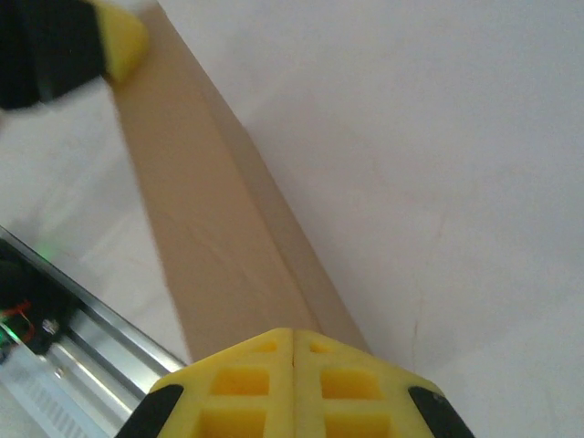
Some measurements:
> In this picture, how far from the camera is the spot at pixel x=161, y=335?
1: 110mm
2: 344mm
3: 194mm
2
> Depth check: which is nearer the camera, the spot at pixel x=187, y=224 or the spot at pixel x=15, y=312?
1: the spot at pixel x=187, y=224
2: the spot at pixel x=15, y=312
1
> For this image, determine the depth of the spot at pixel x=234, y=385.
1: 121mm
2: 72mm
2
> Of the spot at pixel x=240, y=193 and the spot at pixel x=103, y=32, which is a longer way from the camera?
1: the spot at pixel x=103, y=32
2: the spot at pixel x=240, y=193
1
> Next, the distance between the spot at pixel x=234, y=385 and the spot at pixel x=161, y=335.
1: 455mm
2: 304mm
2
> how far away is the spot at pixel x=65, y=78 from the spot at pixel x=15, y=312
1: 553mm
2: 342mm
2
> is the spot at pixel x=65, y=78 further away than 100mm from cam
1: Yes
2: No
1
